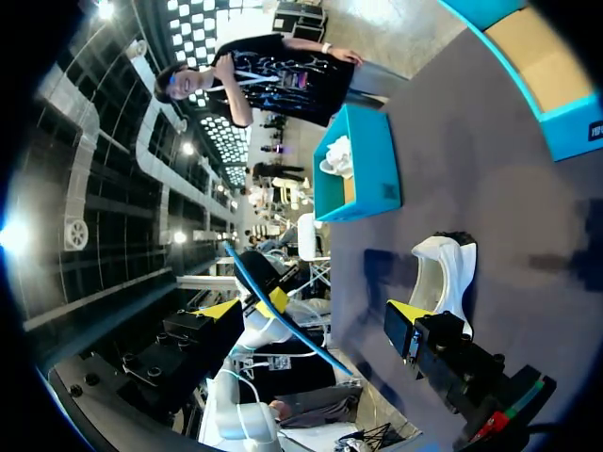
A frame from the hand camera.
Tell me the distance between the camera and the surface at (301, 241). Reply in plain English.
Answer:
Roughly 1.80 metres from the viewpoint.
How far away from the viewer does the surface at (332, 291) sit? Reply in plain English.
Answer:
Its depth is about 1.01 metres.
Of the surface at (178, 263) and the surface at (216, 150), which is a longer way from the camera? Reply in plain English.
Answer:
The more distant is the surface at (216, 150).
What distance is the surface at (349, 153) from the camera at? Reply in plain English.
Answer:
Looks like 0.60 metres.
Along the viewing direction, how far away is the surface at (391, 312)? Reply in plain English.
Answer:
About 0.10 metres.
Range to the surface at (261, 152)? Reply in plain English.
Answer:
Looks like 6.65 metres.
